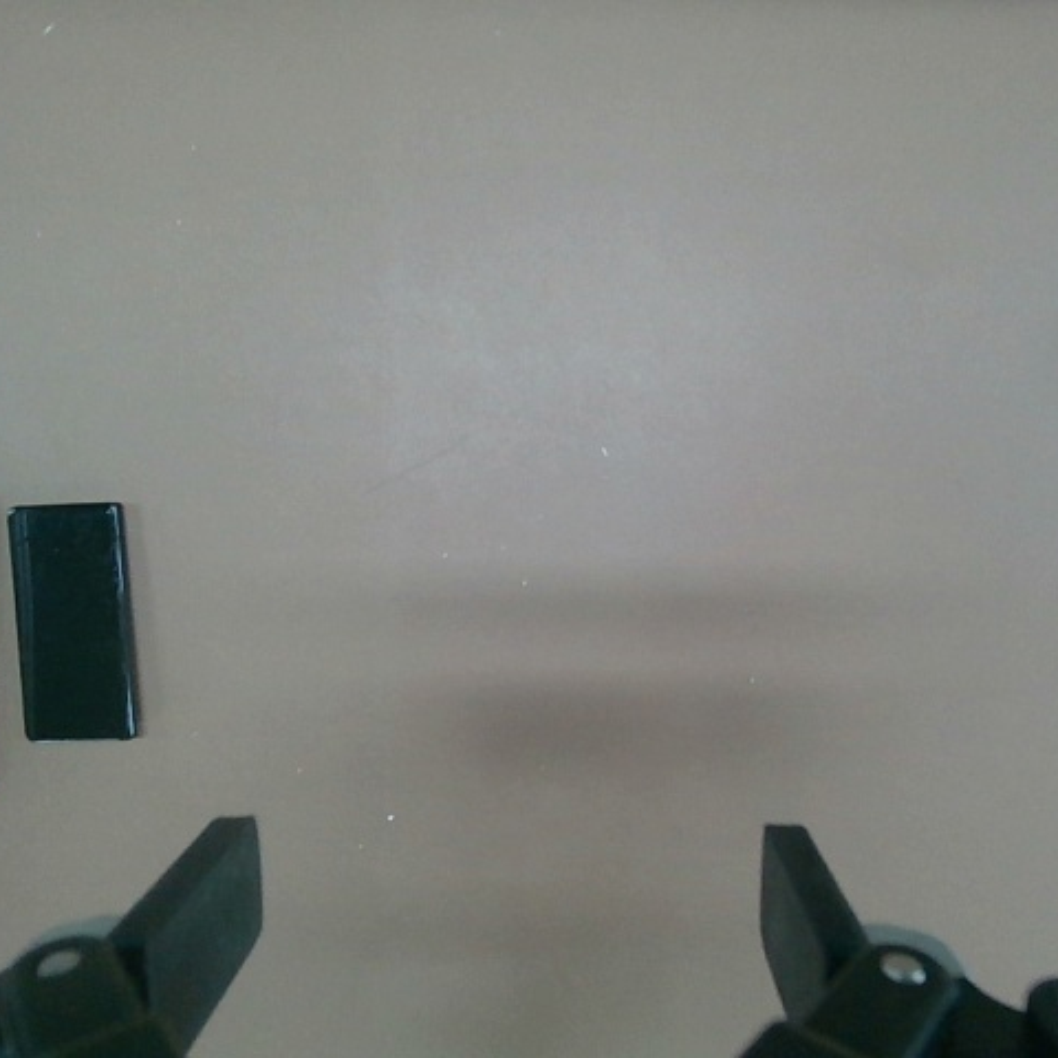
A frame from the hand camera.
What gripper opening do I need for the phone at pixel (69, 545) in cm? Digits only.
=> 7.4
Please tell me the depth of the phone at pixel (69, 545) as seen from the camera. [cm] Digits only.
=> 55.0
